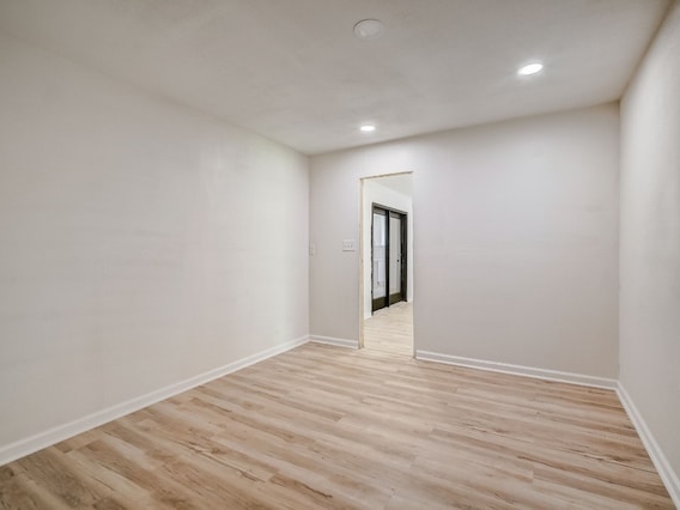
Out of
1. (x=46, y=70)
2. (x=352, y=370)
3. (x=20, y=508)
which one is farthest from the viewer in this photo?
(x=352, y=370)

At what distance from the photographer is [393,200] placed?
24.3 ft

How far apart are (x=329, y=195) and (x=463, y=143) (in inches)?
70.7

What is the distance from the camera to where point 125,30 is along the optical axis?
2.06 metres

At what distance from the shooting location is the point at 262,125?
3568 mm

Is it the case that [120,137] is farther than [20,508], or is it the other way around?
[120,137]

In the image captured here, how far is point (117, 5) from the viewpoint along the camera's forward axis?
6.06 ft

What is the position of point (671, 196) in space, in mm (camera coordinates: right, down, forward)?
(1789, -314, 1736)

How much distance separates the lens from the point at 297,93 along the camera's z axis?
2.86 metres

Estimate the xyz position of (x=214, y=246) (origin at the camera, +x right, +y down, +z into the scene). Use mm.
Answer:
(-1239, -90, 3369)

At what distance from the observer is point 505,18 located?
1887mm

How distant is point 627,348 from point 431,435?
1767 millimetres

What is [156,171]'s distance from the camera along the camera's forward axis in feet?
9.39

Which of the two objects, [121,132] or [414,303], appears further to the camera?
[414,303]

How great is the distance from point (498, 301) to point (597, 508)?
6.61ft

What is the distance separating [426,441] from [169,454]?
162 cm

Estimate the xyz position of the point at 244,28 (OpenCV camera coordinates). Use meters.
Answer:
(-0.57, -1.36, 2.02)

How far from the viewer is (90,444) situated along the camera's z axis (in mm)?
2222

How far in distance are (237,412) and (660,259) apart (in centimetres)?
302

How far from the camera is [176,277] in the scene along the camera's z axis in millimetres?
3017

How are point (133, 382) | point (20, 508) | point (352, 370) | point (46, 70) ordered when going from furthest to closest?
point (352, 370) > point (133, 382) > point (46, 70) > point (20, 508)

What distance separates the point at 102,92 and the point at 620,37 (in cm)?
355

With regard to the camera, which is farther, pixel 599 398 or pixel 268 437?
pixel 599 398
